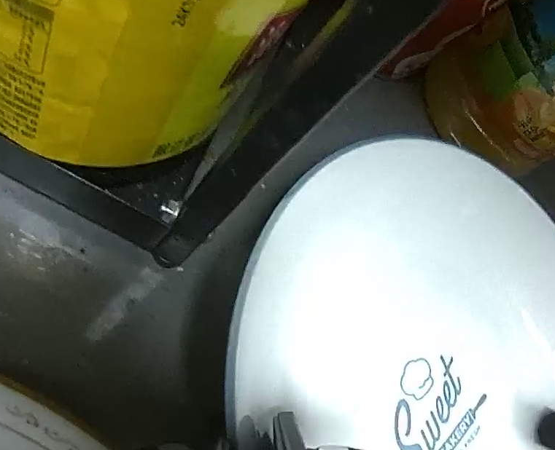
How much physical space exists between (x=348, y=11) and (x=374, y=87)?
18.5 centimetres

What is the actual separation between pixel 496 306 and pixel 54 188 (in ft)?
0.592

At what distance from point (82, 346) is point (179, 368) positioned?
0.105 feet

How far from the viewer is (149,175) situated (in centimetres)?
15.8

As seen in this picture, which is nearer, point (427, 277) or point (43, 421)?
point (43, 421)

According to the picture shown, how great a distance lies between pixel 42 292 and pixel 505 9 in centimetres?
22.4

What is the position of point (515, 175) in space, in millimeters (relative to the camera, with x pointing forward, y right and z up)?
(272, 126, 29)

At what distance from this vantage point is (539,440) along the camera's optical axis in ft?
0.679

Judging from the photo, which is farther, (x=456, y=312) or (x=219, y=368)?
(x=456, y=312)

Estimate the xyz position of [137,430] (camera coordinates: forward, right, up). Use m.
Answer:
(0.153, -0.042, -0.062)

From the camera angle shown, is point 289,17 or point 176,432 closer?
point 289,17

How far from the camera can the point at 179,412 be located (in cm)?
16.1

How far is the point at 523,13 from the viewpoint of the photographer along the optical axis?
21.4 centimetres

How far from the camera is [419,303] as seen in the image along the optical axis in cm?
20.5

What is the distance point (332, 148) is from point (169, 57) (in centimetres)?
12.9

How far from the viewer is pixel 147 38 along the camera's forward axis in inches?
4.13

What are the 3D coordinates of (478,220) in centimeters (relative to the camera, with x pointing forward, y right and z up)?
(21.7, 8.4, 0.3)

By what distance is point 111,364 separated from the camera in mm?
157

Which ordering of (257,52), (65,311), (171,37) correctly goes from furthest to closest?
(65,311)
(257,52)
(171,37)

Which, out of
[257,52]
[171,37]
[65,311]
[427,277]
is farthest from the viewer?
[427,277]

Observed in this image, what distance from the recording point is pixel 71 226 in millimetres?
166

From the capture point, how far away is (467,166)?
21.2 cm

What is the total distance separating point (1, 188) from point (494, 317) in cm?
19.9
